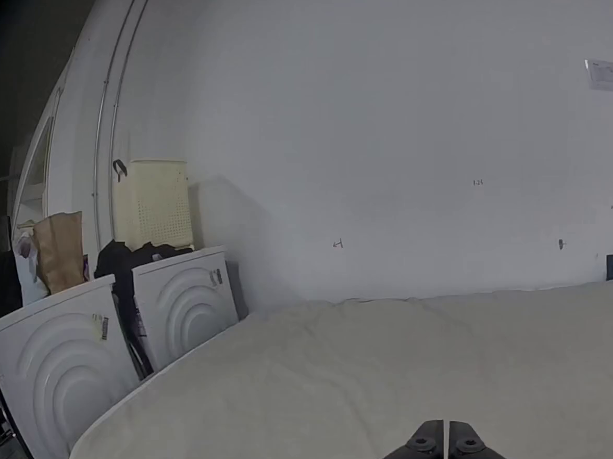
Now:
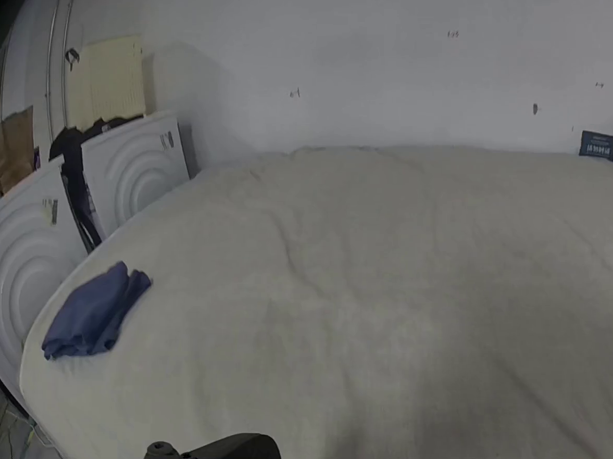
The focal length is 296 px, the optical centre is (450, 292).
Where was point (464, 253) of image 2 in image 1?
[528, 429]
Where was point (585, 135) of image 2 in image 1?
[609, 258]
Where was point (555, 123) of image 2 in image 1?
[579, 253]
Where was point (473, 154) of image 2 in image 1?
[511, 301]
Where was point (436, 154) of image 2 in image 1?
[477, 306]
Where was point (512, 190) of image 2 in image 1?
[557, 346]
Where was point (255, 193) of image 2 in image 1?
[314, 355]
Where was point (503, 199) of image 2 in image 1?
[551, 358]
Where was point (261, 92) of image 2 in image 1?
[304, 239]
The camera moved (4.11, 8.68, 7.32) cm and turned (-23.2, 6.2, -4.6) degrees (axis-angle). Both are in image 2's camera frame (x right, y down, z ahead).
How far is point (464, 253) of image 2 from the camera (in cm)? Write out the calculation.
In image 1: (528, 429)
Lens distortion: too large to triangulate
Estimated depth ≈ 39.3 cm
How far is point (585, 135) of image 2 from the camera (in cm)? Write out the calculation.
In image 1: (609, 258)
Lens distortion: too large to triangulate
Estimated depth ≈ 106.2 cm
